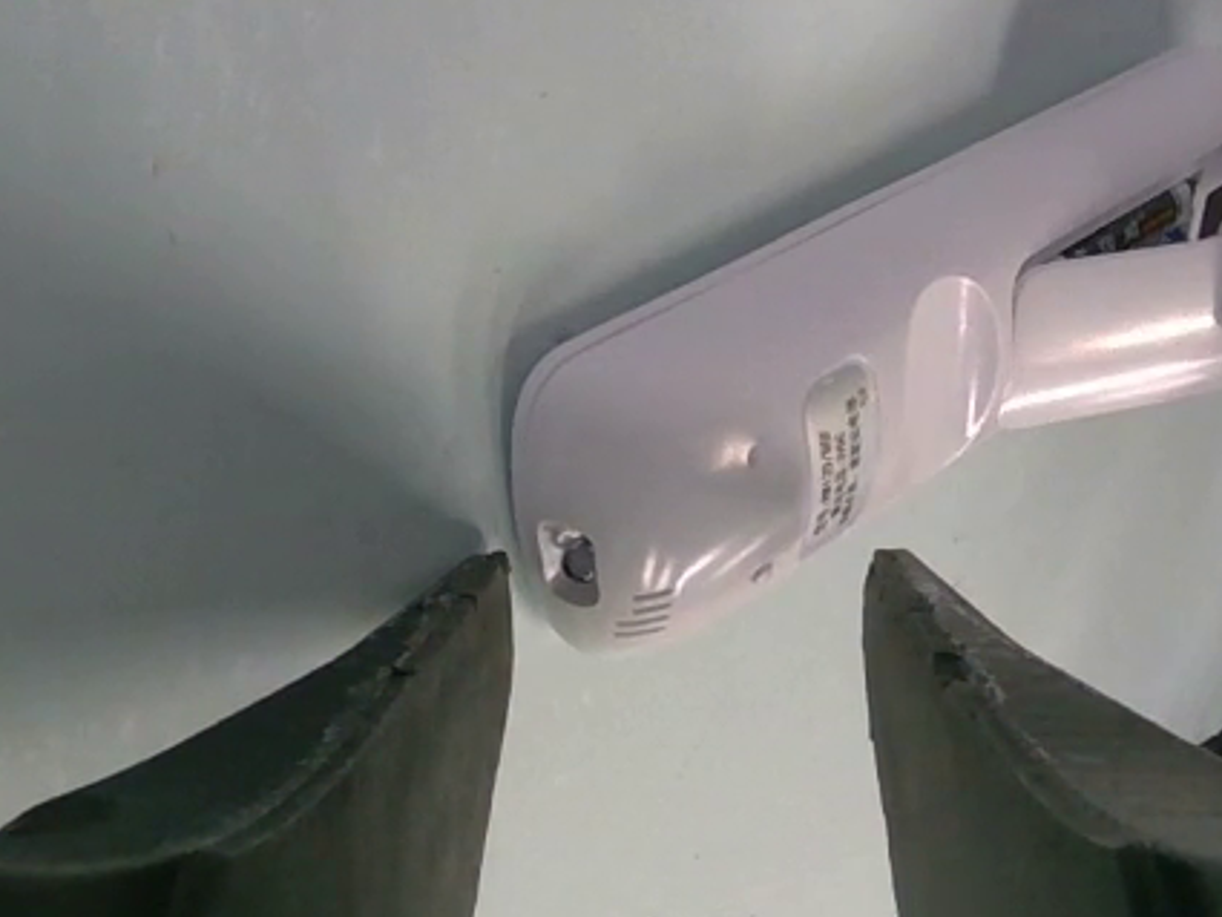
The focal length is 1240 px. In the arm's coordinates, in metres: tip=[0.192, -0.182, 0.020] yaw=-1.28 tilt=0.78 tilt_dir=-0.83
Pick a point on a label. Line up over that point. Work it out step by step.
Label: at (838, 406)
Going straight down, the gripper lands at: (677, 582)
Offset right in the picture ≈ 0.022 m
Offset up in the picture ≈ 0.017 m
Picture right, in the arm's axes = (cos(yaw), sin(yaw)) = (cos(-1.28), sin(-1.28)) = (0.287, -0.958)
Picture up, in the arm's axes = (-sin(yaw), cos(yaw)) = (0.958, 0.287)
Move = offset right × picture right + offset up × picture up = 0.022 × (0.287, -0.958) + 0.017 × (0.958, 0.287) = (0.023, -0.016) m
Target = tip + move = (0.192, -0.182) + (0.023, -0.016) = (0.215, -0.198) m
Distance to move = √(0.023² + (-0.016)²) = 0.028 m
Already lined up (within 0.02 m)? 0.028 ≥ 0.02, so no
